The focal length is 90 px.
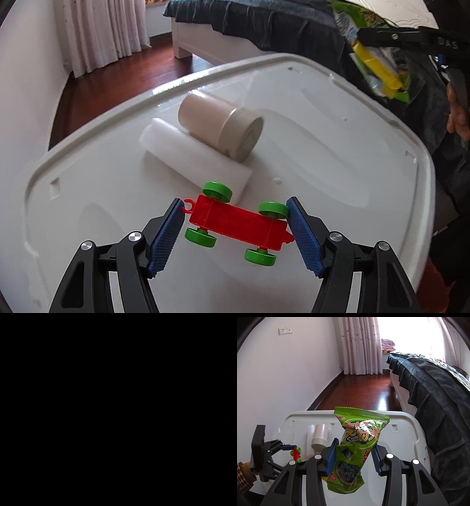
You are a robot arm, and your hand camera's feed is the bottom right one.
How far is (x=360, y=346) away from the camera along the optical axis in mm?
1270

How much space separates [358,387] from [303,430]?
3.789 feet

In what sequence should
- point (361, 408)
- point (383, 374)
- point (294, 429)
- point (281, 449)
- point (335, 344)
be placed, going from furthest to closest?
point (383, 374)
point (335, 344)
point (361, 408)
point (294, 429)
point (281, 449)

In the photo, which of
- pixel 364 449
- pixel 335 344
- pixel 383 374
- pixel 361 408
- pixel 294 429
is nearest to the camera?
pixel 364 449

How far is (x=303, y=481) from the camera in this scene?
0.587ft

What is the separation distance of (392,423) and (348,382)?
138.5 cm

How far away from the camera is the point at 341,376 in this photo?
5.674 ft

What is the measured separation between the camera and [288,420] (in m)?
0.381

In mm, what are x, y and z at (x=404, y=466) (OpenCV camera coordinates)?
(44, 43, 62)

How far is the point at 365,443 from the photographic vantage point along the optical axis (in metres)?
0.085

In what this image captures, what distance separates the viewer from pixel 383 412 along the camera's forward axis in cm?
32.7

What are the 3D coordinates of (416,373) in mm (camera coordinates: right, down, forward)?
(320, -228, 338)

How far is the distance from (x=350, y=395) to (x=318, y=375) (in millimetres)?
517

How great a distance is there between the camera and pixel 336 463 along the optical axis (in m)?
0.095

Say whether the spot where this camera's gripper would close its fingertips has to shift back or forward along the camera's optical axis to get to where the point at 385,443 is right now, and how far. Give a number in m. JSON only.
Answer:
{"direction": "forward", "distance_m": 0.121}

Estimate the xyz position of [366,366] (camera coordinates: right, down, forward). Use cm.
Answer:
(24.6, -103.0, 157.6)

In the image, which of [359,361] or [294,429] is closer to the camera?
[294,429]

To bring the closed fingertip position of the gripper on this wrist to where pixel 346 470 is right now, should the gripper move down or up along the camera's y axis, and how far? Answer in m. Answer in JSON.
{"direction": "down", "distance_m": 0.023}

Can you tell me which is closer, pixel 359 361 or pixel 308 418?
pixel 308 418

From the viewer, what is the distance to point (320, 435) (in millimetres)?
242

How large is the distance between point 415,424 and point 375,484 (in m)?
0.237

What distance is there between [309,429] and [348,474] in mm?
262

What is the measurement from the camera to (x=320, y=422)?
0.344m

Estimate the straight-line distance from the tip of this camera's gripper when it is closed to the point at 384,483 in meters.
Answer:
0.150

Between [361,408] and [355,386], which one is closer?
[361,408]

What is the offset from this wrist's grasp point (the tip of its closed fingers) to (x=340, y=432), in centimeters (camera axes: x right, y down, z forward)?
(-4.8, 1.2, 17.1)

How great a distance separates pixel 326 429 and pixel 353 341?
172.9 centimetres
